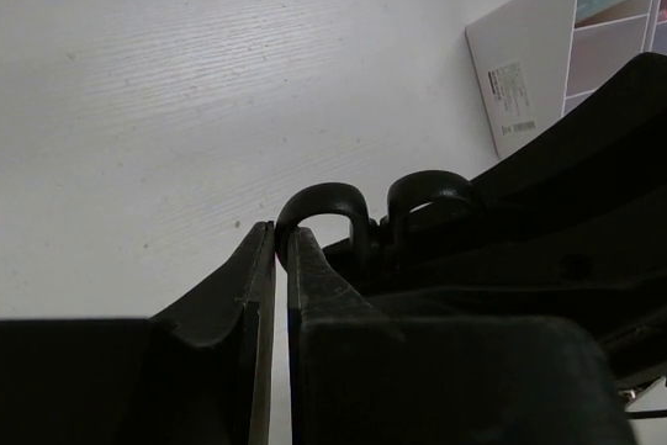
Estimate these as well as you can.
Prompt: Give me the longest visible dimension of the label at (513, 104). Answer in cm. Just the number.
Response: 6.3

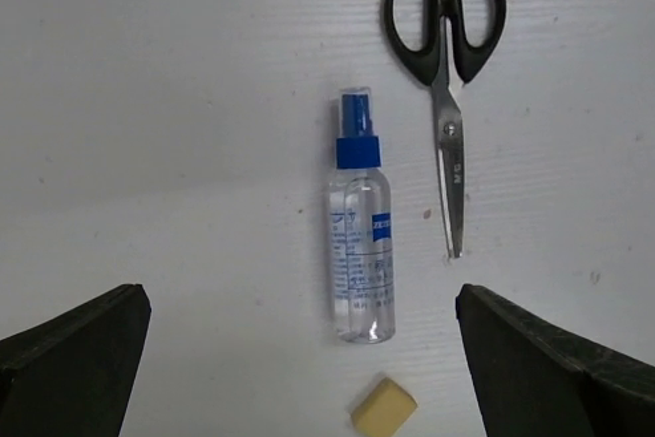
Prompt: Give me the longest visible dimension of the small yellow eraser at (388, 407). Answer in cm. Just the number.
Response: 3.4

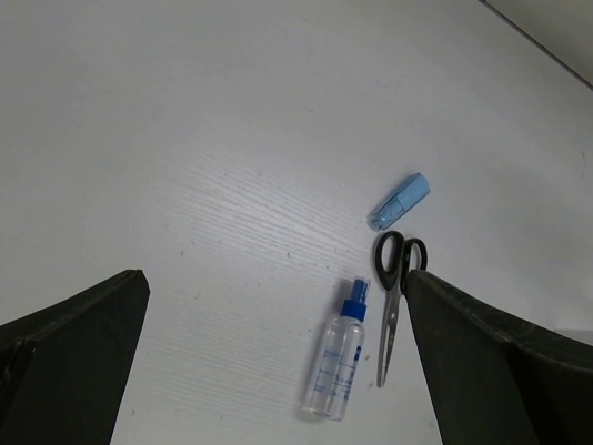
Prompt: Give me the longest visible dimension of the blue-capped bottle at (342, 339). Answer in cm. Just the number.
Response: 12.8

